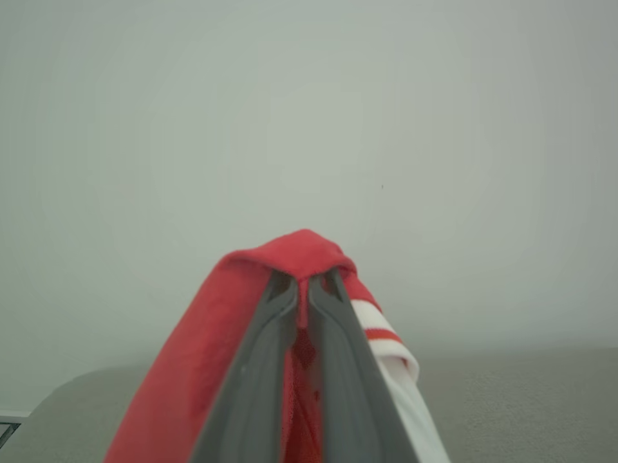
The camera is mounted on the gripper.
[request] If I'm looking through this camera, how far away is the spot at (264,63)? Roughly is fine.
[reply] Seen from the camera, the spot at (264,63) lies at a depth of 43 centimeters.
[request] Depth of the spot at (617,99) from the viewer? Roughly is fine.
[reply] The distance from the camera to the spot at (617,99) comes out to 46 centimeters.
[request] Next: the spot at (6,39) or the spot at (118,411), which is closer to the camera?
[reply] The spot at (6,39) and the spot at (118,411) differ in depth, and the closer of them is the spot at (118,411).
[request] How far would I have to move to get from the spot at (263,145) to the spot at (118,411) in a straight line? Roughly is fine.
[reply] Going straight from the spot at (263,145) to the spot at (118,411) covers 38 centimeters.
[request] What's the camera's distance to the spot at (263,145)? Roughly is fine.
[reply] In camera coordinates, the spot at (263,145) has a depth of 47 centimeters.
